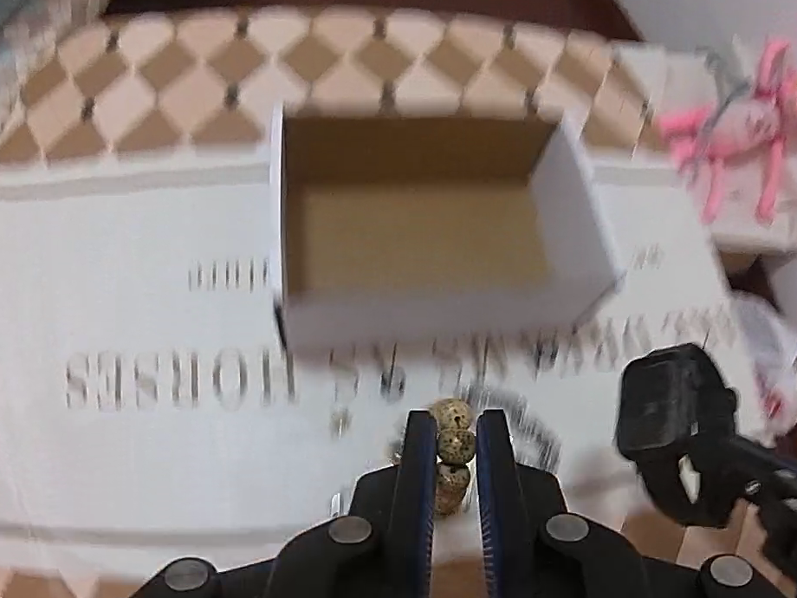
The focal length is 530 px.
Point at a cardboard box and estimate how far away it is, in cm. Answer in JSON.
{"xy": [411, 227], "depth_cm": 34.1}
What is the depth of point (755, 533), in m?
0.299
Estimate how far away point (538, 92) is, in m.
0.434
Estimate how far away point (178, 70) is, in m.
0.360
